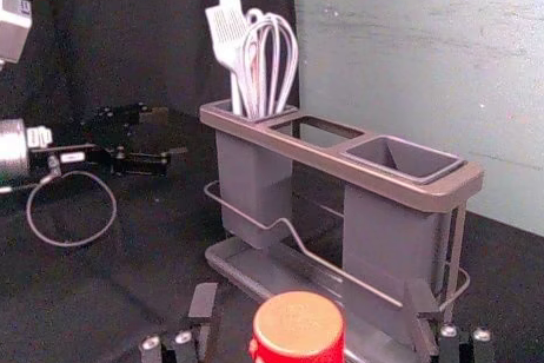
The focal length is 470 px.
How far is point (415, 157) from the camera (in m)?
0.310
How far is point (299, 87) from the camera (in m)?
1.087
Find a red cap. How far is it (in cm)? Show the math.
Pixel: (299, 329)
Endpoints: (250, 346), (343, 338)
Apparent size = √((343 − 250)² + (346 − 338)²) = 93 px
Real size ≈ 2.8 cm
Distance from the camera = focal length × real size / apparent size = 470 × 2.8 / 93 = 14.2 cm
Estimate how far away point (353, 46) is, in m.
0.952
